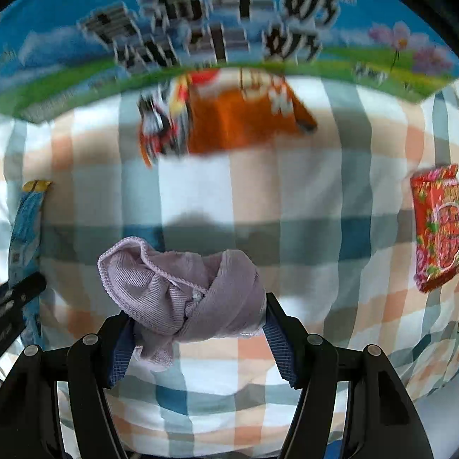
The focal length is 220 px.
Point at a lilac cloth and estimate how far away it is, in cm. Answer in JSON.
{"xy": [182, 286], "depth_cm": 8.8}
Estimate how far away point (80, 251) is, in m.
0.135
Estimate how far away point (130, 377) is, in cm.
14.9
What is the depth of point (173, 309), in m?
0.089
